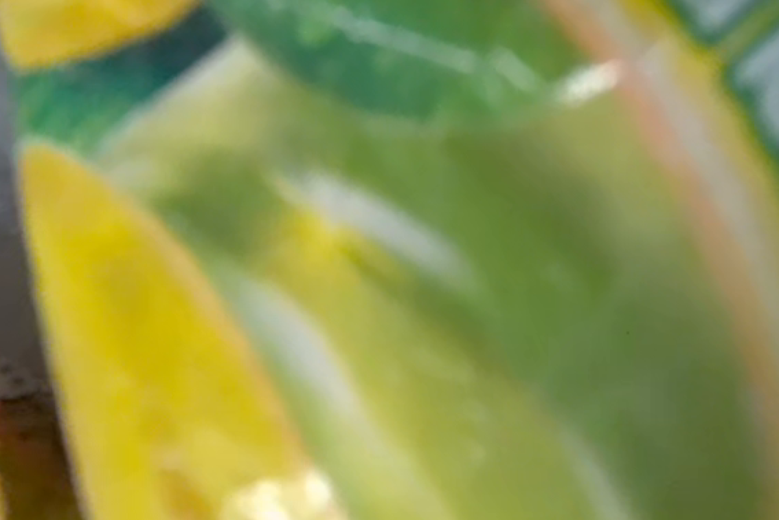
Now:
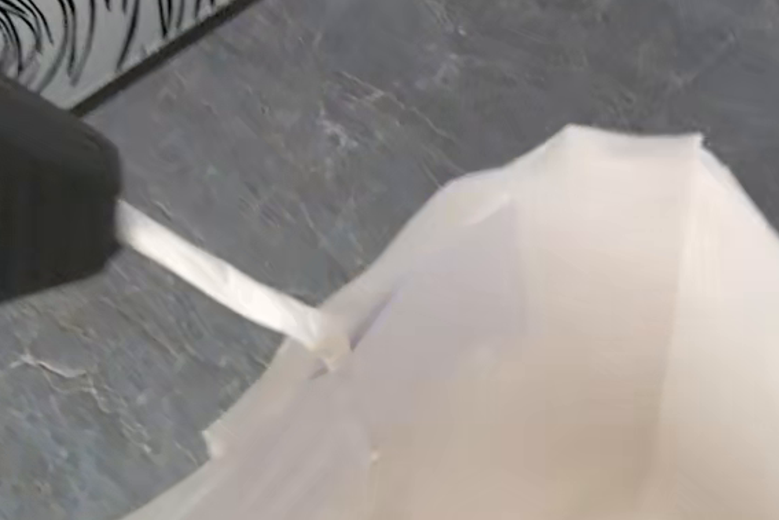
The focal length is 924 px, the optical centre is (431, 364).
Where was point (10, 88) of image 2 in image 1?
moved
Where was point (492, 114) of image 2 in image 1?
out of view
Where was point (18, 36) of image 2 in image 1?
out of view
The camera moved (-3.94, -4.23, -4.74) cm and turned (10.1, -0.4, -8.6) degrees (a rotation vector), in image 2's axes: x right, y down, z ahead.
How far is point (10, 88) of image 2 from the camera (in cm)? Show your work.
Match in image 1: it moved, so can't triangulate
Depth by eye ≈ 11.0 cm
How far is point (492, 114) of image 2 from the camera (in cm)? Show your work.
Match in image 1: out of view, so can't triangulate
Depth by eye ≈ 47.5 cm
